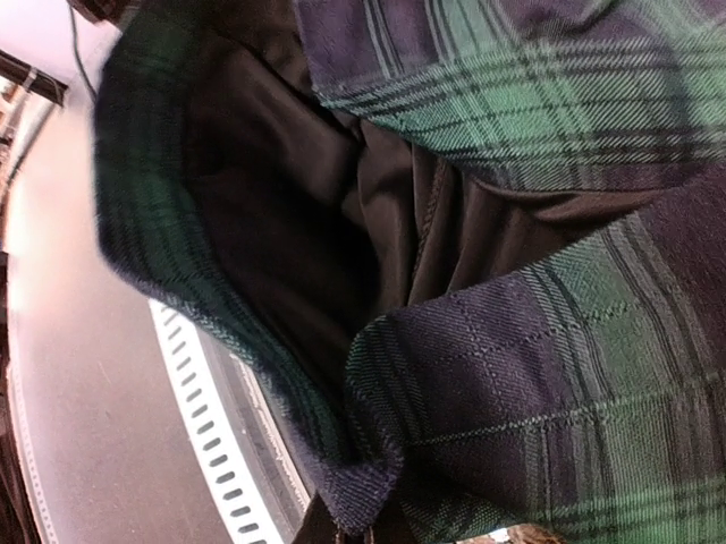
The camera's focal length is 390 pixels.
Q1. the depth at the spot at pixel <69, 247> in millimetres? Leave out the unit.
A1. 342

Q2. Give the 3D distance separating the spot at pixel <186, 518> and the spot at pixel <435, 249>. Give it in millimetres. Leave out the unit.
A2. 228

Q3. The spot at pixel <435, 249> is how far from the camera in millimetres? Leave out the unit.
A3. 153

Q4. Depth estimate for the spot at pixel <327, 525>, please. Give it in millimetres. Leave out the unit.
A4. 62

